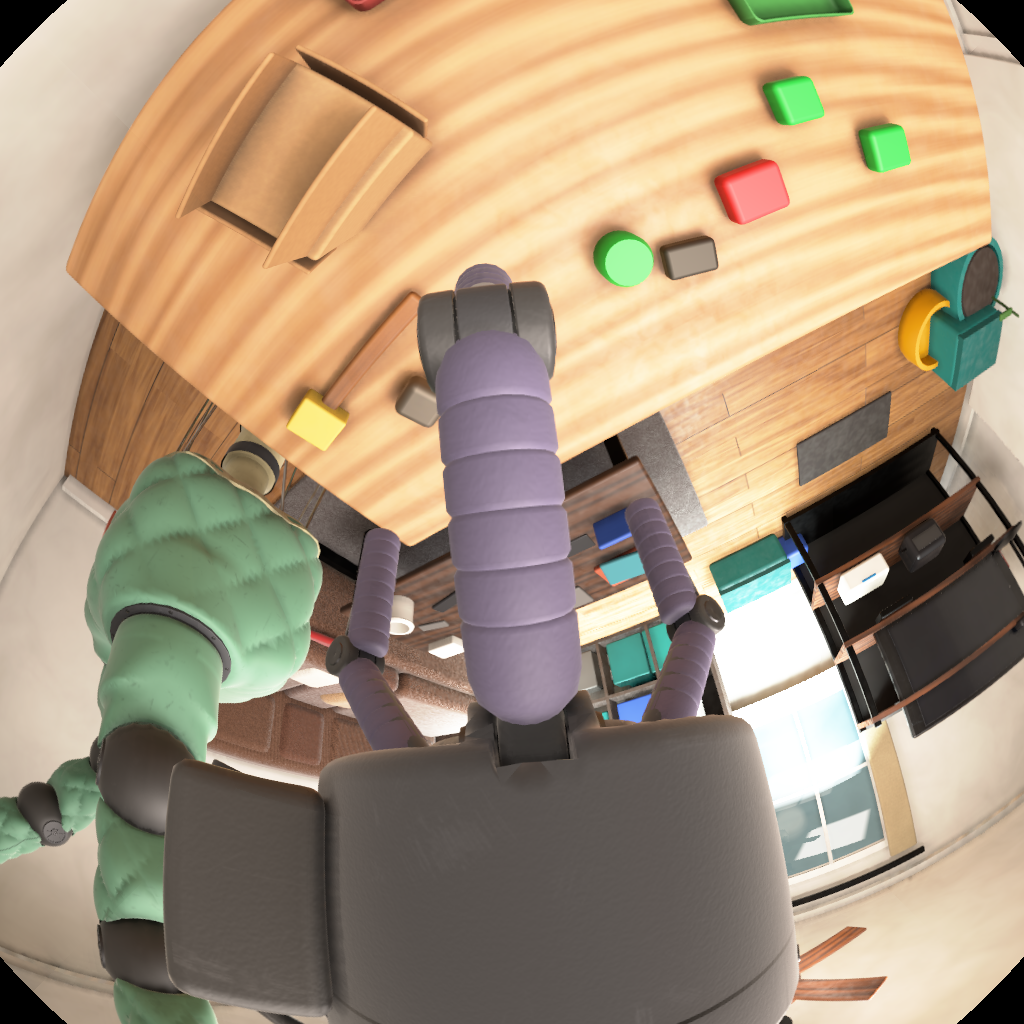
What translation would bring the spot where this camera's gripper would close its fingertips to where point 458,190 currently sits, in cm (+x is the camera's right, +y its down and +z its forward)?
(-4.6, -27.4, 15.5)

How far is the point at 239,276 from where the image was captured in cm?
30.8

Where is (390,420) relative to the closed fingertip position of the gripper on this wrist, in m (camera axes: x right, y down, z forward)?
(-0.145, -0.095, 0.340)

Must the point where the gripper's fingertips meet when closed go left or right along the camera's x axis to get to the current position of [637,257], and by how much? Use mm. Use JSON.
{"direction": "right", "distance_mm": 120}

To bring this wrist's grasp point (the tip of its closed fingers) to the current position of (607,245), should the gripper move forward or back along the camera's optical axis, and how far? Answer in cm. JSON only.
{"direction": "forward", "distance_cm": 18.3}

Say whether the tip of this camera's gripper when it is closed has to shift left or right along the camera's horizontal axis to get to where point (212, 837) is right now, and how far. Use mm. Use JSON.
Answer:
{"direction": "left", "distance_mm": 34}

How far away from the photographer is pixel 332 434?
0.446m

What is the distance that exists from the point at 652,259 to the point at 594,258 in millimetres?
57

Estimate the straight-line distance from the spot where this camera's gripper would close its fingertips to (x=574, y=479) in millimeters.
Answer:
1640

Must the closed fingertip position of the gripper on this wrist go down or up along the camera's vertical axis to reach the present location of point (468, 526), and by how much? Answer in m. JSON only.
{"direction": "down", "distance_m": 0.017}

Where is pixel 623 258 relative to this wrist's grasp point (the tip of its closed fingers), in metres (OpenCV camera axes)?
(0.106, -0.220, 0.188)

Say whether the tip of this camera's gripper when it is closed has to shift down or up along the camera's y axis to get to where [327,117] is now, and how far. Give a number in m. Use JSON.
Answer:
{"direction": "up", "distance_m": 0.221}

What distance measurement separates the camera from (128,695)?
0.239 metres

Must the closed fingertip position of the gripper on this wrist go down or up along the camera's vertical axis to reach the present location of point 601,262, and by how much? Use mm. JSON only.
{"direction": "up", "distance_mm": 218}

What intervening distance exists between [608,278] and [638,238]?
1.99 inches

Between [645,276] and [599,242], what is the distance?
55 mm

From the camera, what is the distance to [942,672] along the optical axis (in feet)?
3.597

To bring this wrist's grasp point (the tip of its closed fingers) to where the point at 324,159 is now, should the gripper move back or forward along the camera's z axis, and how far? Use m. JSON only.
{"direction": "forward", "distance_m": 0.034}

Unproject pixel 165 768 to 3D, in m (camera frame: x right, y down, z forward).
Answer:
(-0.303, 0.224, 0.214)

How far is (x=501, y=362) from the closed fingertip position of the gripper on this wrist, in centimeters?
9.1
